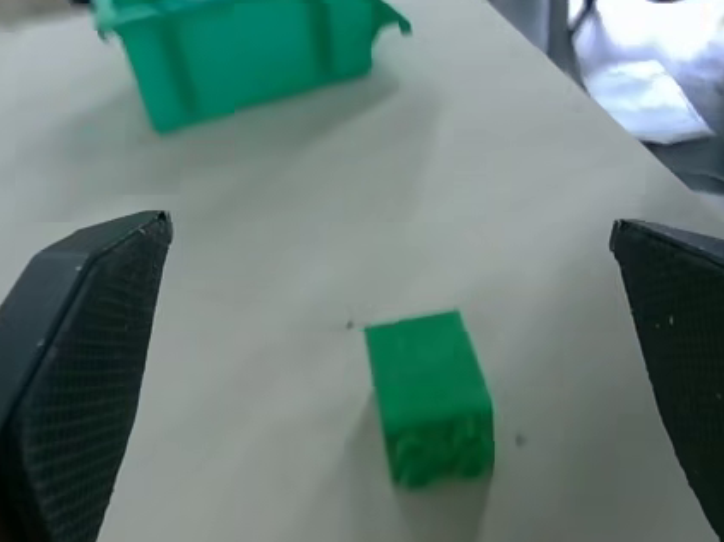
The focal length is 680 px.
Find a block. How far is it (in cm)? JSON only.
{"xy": [430, 397], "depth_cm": 19.5}
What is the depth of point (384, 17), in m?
0.431
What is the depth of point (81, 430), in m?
0.068
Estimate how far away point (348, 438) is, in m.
0.227
